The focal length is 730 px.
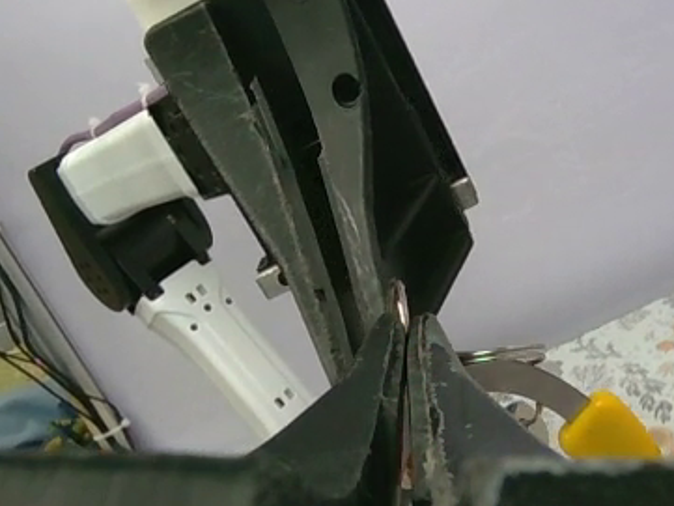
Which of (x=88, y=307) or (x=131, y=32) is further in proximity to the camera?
(x=88, y=307)

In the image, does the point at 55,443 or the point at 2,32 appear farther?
the point at 55,443

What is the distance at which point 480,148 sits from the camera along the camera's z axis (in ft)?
2.717

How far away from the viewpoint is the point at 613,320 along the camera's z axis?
3.020 ft

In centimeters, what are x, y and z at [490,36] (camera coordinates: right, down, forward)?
(16.8, -23.8, 78.7)

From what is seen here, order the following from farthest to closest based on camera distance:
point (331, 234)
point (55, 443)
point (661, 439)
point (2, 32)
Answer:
point (55, 443) → point (2, 32) → point (661, 439) → point (331, 234)

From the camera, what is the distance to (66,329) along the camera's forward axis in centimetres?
83.0

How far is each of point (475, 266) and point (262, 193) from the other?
2.324 feet

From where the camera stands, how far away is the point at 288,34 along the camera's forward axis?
0.198 m

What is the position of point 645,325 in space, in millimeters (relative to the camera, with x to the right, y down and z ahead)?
(353, 84, 808)

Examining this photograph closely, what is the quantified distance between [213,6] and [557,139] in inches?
27.34

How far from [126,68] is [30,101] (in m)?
0.098

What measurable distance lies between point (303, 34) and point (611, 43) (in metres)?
0.711

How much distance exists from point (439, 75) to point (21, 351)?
1.762 ft

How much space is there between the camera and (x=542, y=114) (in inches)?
32.39

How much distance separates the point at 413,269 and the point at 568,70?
0.681 meters

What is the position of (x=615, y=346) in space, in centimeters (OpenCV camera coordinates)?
(31.4, 10.6, 80.0)

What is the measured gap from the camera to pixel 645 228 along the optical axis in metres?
0.888

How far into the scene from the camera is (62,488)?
0.035 m

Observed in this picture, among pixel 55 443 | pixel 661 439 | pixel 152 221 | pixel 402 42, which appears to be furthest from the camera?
pixel 55 443

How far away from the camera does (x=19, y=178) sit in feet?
2.519

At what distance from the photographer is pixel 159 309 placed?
1.825ft

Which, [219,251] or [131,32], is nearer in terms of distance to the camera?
[131,32]
